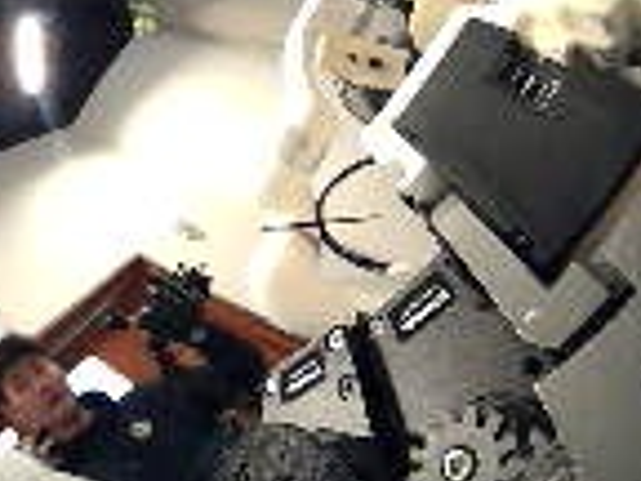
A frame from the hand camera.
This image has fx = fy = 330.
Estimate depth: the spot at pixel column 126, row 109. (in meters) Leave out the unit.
2.440
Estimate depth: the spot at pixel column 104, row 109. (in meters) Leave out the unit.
2.422
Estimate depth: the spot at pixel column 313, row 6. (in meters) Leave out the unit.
0.343
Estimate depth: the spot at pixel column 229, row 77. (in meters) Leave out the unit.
2.590
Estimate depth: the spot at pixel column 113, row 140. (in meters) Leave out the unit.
2.358
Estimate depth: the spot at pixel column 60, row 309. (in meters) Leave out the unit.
1.481
